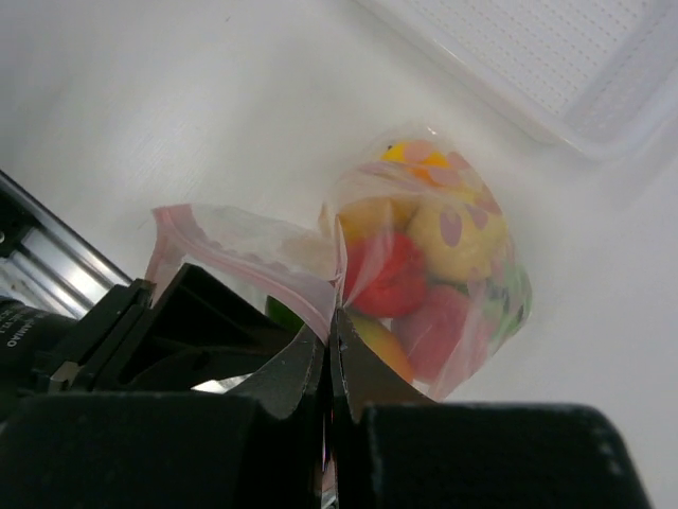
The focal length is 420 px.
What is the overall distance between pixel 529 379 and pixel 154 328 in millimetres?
382

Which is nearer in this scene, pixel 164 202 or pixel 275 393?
pixel 275 393

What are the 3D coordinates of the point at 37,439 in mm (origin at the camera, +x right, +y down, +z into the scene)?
(-23, 14, 31)

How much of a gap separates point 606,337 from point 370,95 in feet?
1.132

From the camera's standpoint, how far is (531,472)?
0.101ft

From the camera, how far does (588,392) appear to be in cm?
41.8

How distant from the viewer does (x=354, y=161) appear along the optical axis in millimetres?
426

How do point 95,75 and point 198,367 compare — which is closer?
point 198,367

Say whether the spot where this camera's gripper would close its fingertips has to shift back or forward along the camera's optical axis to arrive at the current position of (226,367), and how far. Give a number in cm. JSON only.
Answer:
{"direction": "forward", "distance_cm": 2.9}

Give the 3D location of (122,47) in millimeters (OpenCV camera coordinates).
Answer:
(-229, -222, 433)

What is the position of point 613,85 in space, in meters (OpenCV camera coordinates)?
(0.279, -0.175, 0.417)

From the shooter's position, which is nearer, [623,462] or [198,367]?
[623,462]

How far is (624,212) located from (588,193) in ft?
0.136

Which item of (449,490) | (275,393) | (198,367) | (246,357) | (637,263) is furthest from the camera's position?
(637,263)

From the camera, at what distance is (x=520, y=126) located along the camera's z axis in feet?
1.382

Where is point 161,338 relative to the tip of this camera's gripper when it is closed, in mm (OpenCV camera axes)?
(-65, 11, 12)

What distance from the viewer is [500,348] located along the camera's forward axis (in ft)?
1.374

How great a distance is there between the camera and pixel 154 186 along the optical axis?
0.430 metres

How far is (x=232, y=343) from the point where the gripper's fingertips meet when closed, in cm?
6.8

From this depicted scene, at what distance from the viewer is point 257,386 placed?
3.11 inches

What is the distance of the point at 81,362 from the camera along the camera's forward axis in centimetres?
13.6

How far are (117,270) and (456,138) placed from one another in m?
0.376

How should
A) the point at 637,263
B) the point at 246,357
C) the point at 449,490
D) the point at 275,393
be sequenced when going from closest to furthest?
the point at 449,490, the point at 275,393, the point at 246,357, the point at 637,263

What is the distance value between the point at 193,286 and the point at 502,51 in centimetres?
39.6

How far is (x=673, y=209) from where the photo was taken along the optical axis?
0.418 meters

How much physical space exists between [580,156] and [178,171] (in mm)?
413

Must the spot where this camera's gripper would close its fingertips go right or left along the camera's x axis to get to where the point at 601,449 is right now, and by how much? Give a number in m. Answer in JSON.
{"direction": "right", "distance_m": 0.024}
